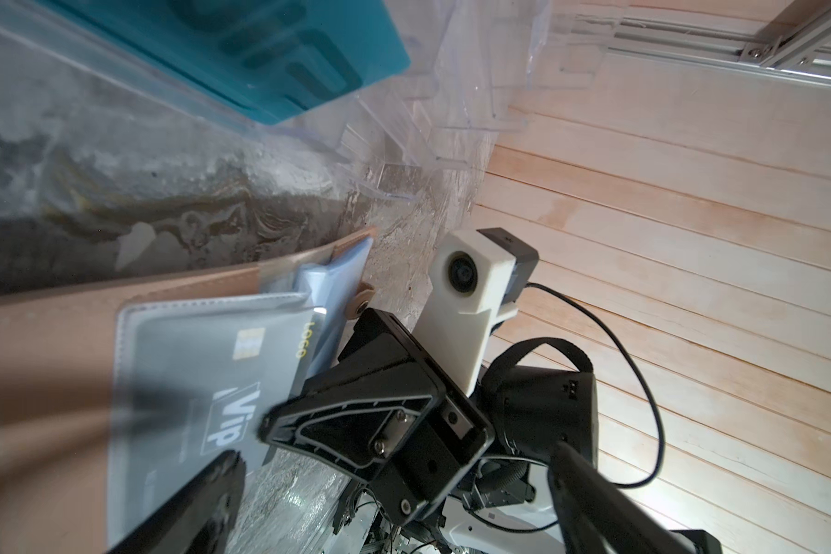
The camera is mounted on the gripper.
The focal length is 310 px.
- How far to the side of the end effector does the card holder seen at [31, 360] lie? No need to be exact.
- Left 0.08m
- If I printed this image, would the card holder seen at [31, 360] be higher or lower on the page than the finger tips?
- Higher
